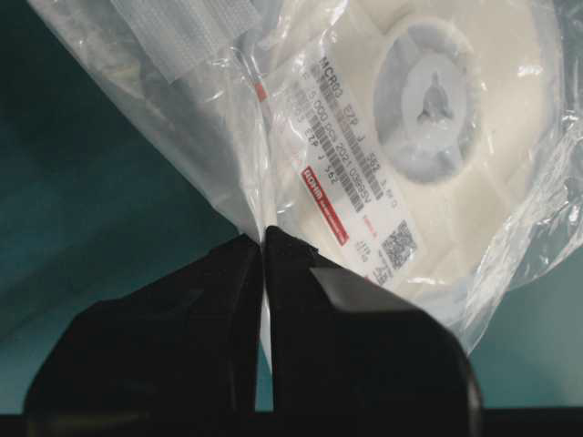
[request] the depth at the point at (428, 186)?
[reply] 0.206m
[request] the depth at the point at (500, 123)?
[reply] 0.229m
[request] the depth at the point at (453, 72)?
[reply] 0.204m
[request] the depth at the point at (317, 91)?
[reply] 0.176m
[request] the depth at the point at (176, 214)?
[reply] 0.154m
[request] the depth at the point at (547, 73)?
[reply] 0.247m
